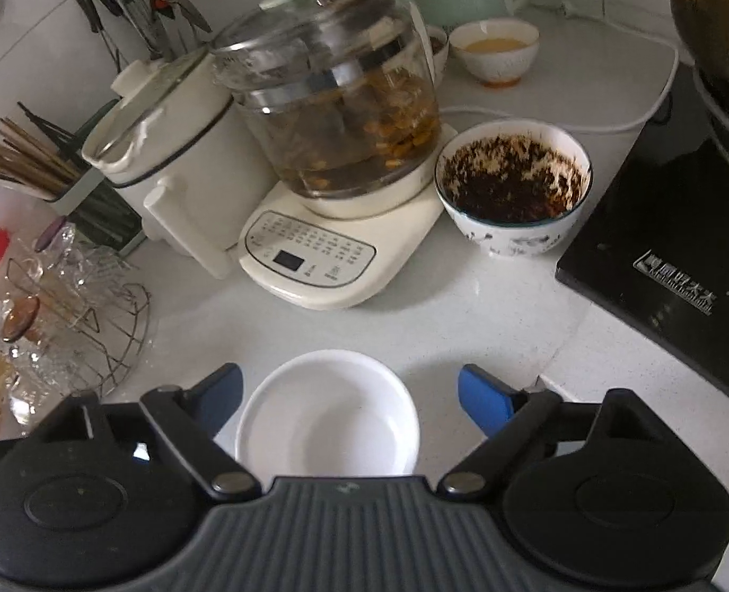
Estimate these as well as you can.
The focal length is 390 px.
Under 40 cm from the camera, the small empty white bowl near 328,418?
yes

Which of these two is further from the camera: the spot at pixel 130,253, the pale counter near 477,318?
the spot at pixel 130,253

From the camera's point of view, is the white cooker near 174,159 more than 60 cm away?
no

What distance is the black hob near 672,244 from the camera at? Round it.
24 cm

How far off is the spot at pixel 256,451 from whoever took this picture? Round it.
23 cm

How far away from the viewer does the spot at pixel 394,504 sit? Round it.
5 cm

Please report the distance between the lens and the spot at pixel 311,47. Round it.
20 cm

